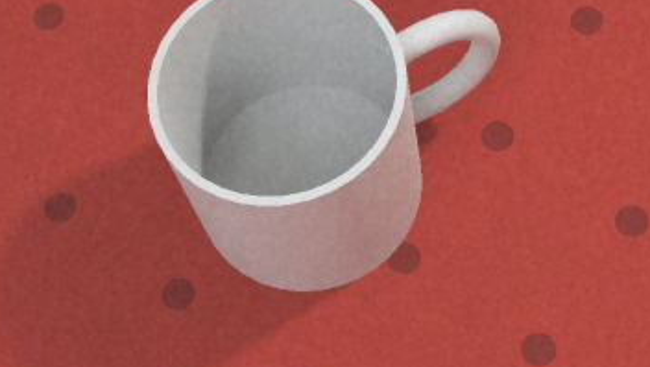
**Work out how far the mug at (301, 120) is from the camera's viewpoint. I need it in inches. No need to be exact.**
about 22in

**How far away does pixel (180, 102) sit from the point where this was shot, in inches? No need to be exact.**
about 20in

**Report the depth value at pixel (412, 211). I need it in inches. No need to be exact.**
about 21in

**Let me know the depth of pixel (307, 172). I need it in inches. No need to be exact.**
about 21in

